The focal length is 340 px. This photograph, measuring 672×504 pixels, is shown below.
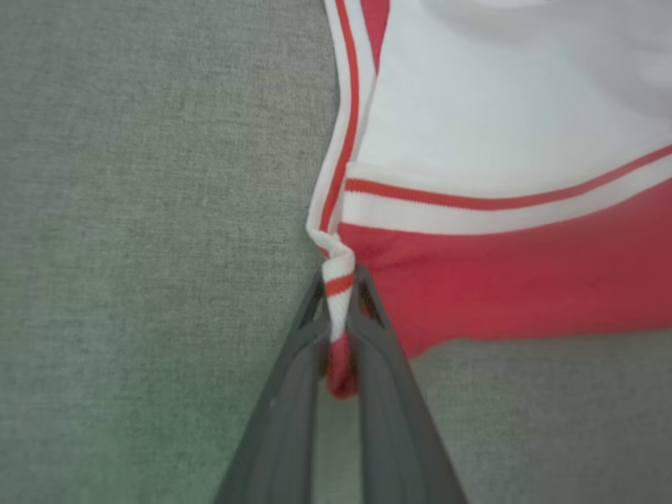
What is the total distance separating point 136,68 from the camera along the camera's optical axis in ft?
0.388

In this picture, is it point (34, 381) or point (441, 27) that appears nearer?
point (34, 381)

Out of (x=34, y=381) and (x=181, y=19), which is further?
(x=181, y=19)

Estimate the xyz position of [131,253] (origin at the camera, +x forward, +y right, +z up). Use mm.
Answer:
(102, -62, 0)

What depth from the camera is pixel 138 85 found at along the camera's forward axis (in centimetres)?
11.7

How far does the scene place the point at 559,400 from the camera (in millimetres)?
115

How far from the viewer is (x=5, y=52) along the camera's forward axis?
11.2 centimetres

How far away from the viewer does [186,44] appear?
125 mm

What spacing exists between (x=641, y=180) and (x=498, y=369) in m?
0.095

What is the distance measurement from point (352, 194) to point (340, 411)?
0.226ft

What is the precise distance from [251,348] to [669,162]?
0.175 meters

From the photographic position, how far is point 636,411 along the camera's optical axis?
119mm

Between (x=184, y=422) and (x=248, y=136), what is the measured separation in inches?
3.70

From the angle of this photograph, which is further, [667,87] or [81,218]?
[667,87]

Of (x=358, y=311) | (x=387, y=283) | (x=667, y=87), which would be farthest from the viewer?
(x=667, y=87)

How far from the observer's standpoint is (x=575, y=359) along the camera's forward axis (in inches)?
4.69

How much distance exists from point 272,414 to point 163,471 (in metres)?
0.058

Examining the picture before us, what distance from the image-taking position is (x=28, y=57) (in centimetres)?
11.3

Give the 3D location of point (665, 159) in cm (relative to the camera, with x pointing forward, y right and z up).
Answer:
(13.1, 13.3, 3.8)

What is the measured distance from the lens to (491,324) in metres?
0.109

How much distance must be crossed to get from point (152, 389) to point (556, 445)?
134 millimetres

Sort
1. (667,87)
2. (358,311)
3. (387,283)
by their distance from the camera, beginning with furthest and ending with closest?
(667,87) > (387,283) > (358,311)

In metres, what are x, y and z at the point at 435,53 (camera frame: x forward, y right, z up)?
(0.138, 0.040, 0.080)
